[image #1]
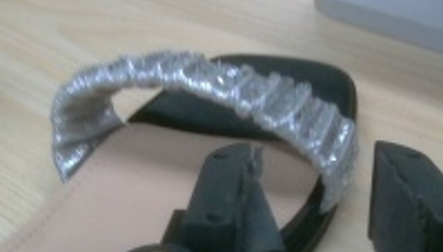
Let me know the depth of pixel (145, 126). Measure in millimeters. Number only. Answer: 192
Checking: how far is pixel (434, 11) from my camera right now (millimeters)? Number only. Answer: 239
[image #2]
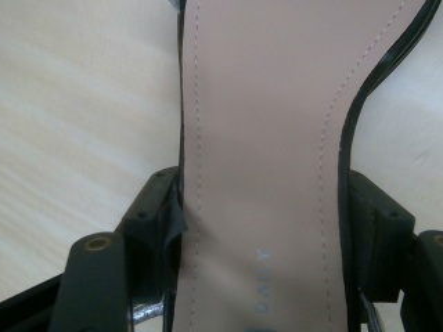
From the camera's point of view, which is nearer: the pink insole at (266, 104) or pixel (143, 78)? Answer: pink insole at (266, 104)
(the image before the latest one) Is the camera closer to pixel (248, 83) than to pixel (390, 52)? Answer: yes
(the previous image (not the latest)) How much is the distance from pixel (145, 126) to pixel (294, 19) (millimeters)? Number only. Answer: 118
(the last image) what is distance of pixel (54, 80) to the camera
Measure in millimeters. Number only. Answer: 158
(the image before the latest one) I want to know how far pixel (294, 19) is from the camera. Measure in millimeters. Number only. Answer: 267
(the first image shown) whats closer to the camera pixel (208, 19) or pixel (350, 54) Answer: pixel (350, 54)
